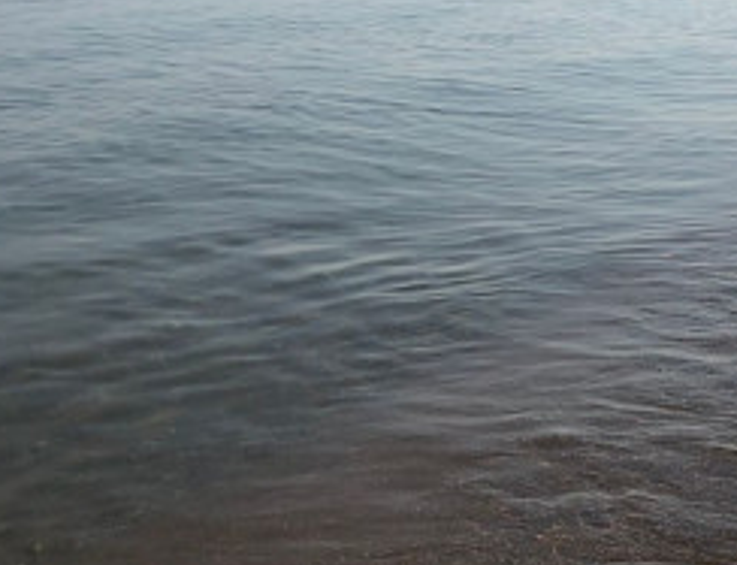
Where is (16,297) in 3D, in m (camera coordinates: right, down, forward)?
(-2.83, 0.11, 9.97)

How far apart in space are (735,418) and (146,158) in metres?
10.5

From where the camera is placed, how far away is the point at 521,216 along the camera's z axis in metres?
12.2

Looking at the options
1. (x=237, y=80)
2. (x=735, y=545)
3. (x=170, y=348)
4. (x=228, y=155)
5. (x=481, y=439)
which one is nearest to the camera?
(x=735, y=545)

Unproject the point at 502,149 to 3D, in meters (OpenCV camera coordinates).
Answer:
(1.82, -1.79, 15.85)

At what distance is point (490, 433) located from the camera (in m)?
6.90

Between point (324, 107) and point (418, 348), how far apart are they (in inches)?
472

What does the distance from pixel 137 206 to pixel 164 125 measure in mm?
5586

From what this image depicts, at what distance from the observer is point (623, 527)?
5.70 metres

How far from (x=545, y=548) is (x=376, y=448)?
151cm

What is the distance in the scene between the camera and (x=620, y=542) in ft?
18.3

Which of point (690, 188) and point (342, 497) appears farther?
point (690, 188)

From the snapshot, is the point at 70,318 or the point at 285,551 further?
the point at 70,318

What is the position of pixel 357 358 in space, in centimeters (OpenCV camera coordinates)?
(-6, 52, 829)

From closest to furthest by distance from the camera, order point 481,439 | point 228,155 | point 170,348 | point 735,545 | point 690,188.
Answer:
point 735,545, point 481,439, point 170,348, point 690,188, point 228,155

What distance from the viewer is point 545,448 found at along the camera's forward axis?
6633 mm

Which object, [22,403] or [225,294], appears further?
[225,294]

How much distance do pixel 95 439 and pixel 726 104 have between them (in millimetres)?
14285

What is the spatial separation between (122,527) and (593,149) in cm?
1079

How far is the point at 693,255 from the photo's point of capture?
1042 cm

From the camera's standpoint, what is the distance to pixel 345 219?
12.3 meters

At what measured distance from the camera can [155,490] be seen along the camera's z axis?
21.3 feet

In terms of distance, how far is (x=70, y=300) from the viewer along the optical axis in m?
9.82
